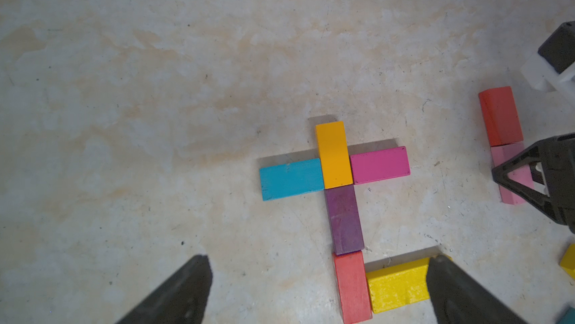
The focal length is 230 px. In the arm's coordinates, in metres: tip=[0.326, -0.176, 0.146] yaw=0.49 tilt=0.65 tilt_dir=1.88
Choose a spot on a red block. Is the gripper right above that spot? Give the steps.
Red block: at (350, 267)
Where the gripper would land: (293, 208)
Error right in the image ≈ 0.053 m
Error up in the image ≈ -0.050 m
Image right, in the arm's axes = (cos(yaw), sin(yaw)) = (cos(0.49), sin(0.49)) = (0.882, 0.471)
Image up, in the arm's axes = (-sin(yaw), cos(yaw)) = (-0.471, 0.882)
Move = error right × image right + error up × image up = 0.053 × (0.882, 0.471) + (-0.050) × (-0.471, 0.882) = (0.070, -0.019) m
New position = tip + move = (0.326, -0.176) + (0.070, -0.019) = (0.396, -0.195) m
Length of the move = √(0.070² + (-0.019)²) = 0.073 m
Lined up (within 0.02 m)? 0.073 ≥ 0.02, so no
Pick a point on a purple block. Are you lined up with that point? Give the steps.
Purple block: at (339, 196)
Where the gripper would land: (293, 208)
Error right in the image ≈ 0.044 m
Error up in the image ≈ 0.010 m
Image right, in the arm's axes = (cos(yaw), sin(yaw)) = (cos(0.49), sin(0.49)) = (0.882, 0.471)
Image up, in the arm's axes = (-sin(yaw), cos(yaw)) = (-0.471, 0.882)
Move = error right × image right + error up × image up = 0.044 × (0.882, 0.471) + 0.010 × (-0.471, 0.882) = (0.034, 0.030) m
New position = tip + move = (0.326, -0.176) + (0.034, 0.030) = (0.360, -0.146) m
Length of the move = √(0.034² + 0.030²) = 0.045 m
Lined up (within 0.02 m)? 0.045 ≥ 0.02, so no
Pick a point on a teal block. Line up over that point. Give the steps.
Teal block: at (294, 178)
Where the gripper would land: (293, 208)
Error right in the image ≈ 0.000 m
Error up in the image ≈ 0.027 m
Image right, in the arm's axes = (cos(yaw), sin(yaw)) = (cos(0.49), sin(0.49)) = (0.882, 0.471)
Image up, in the arm's axes = (-sin(yaw), cos(yaw)) = (-0.471, 0.882)
Move = error right × image right + error up × image up = 0.000 × (0.882, 0.471) + 0.027 × (-0.471, 0.882) = (-0.013, 0.024) m
New position = tip + move = (0.326, -0.176) + (-0.013, 0.024) = (0.313, -0.152) m
Length of the move = √((-0.013)² + 0.024²) = 0.027 m
Lined up already (within 0.02 m)? 0.027 ≥ 0.02, so no
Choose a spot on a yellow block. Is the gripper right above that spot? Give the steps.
Yellow block: at (330, 132)
Where the gripper would land: (293, 208)
Error right in the image ≈ 0.036 m
Error up in the image ≈ 0.069 m
Image right, in the arm's axes = (cos(yaw), sin(yaw)) = (cos(0.49), sin(0.49)) = (0.882, 0.471)
Image up, in the arm's axes = (-sin(yaw), cos(yaw)) = (-0.471, 0.882)
Move = error right × image right + error up × image up = 0.036 × (0.882, 0.471) + 0.069 × (-0.471, 0.882) = (-0.001, 0.078) m
New position = tip + move = (0.326, -0.176) + (-0.001, 0.078) = (0.325, -0.098) m
Length of the move = √((-0.001)² + 0.078²) = 0.078 m
Lined up (within 0.02 m)? 0.078 ≥ 0.02, so no
